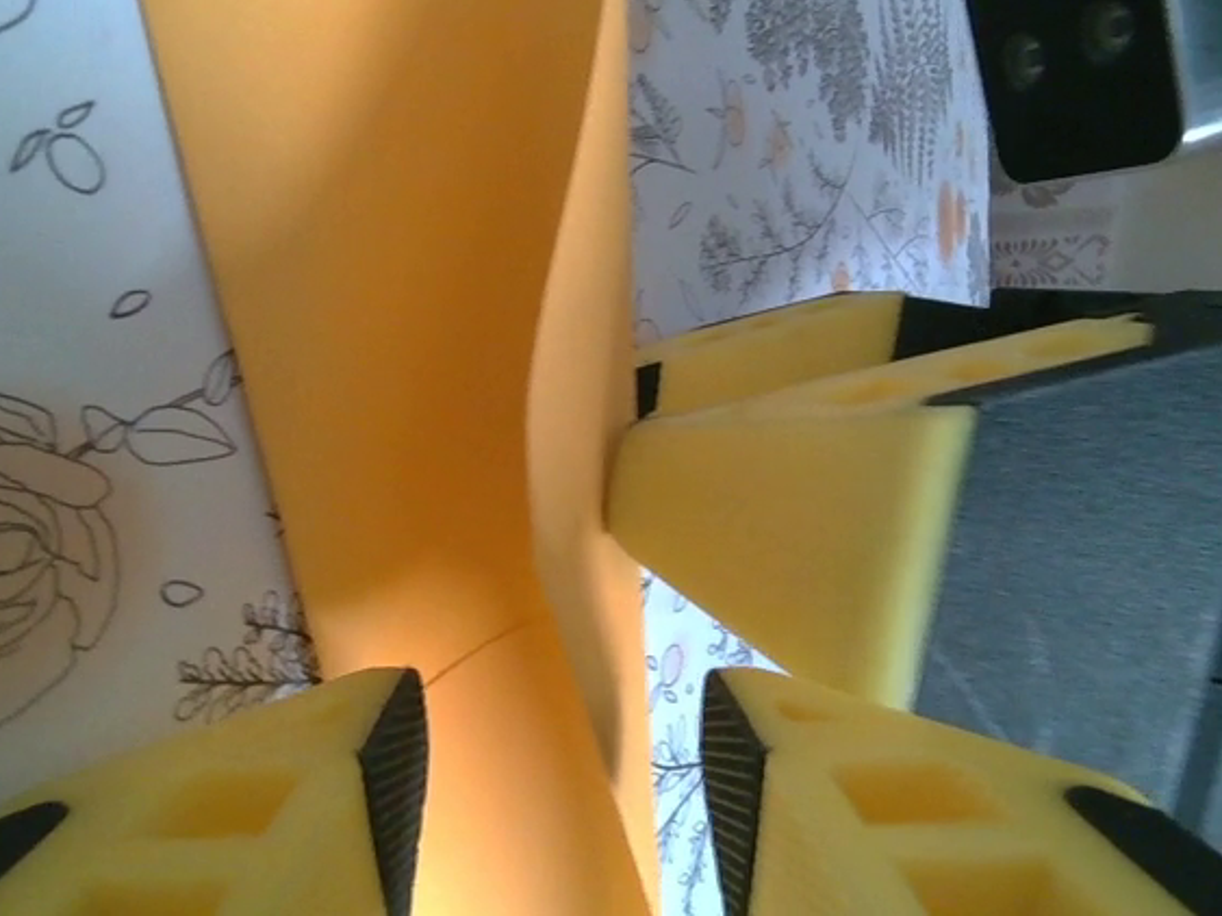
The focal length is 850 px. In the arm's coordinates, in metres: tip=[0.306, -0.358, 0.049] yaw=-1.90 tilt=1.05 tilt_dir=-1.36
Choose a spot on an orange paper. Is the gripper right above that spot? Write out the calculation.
Orange paper: at (393, 70)
Spot straight below the gripper: (383, 665)
Gap right in the image ≈ -0.001 m
Gap up in the image ≈ 0.076 m
Image right, in the arm's axes = (cos(yaw), sin(yaw)) = (cos(-1.90), sin(-1.90)) = (-0.323, -0.946)
Image up, in the arm's axes = (-sin(yaw), cos(yaw)) = (0.946, -0.323)
Move = gap right * image right + gap up * image up = -0.001 * (-0.323, -0.946) + 0.076 * (0.946, -0.323) = (0.072, -0.024) m
New position = tip + move = (0.306, -0.358) + (0.072, -0.024) = (0.378, -0.382) m
Length of the move = sqrt(0.072^2 + (-0.024)^2) = 0.076 m
Lined up (within 0.02 m)? 0.076 >= 0.02, so no
